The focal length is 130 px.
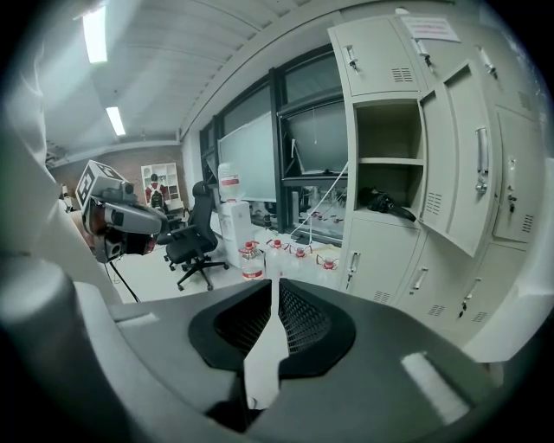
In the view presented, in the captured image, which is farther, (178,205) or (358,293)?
(178,205)

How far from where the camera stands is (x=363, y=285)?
501 mm

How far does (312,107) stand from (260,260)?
1.679 metres

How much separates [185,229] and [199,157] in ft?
8.863

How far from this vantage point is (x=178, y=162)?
129.04 inches

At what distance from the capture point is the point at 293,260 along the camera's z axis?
104.8 cm

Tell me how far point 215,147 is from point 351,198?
290.1cm

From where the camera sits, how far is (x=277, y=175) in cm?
151.2

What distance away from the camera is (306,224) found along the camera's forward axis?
5.571 ft

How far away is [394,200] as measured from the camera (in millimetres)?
628

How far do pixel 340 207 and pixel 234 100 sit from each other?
100.54 inches

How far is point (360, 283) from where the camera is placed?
50.8 centimetres

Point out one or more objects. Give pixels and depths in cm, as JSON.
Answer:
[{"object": "umbrella", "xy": [384, 203], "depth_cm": 41.1}]

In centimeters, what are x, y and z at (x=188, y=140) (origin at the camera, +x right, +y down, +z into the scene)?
(-241.0, -211.0, 282.9)

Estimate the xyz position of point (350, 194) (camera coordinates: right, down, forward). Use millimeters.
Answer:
(284, -94, 466)

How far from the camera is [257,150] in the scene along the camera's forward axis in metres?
1.753

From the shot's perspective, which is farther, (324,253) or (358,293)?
(324,253)

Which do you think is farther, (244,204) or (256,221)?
(256,221)
